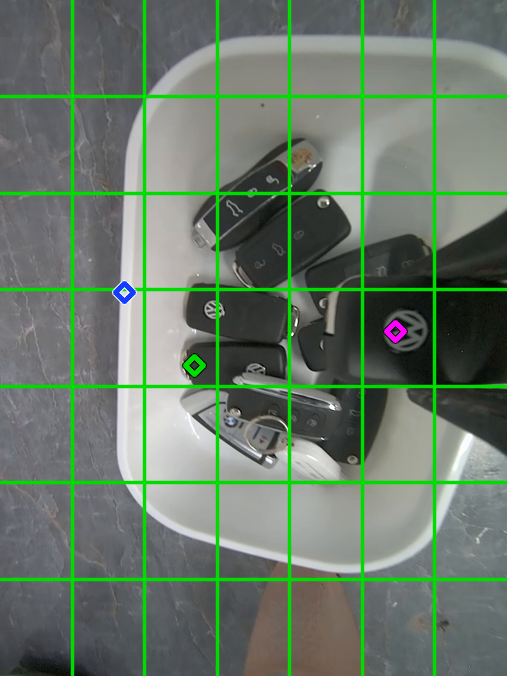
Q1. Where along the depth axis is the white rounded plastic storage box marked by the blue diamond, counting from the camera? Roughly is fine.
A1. 0.14 m

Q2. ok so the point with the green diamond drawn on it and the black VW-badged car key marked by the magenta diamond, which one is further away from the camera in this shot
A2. The point with the green diamond drawn on it

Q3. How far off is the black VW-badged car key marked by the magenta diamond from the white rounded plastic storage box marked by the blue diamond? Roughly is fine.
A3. 0.12 m

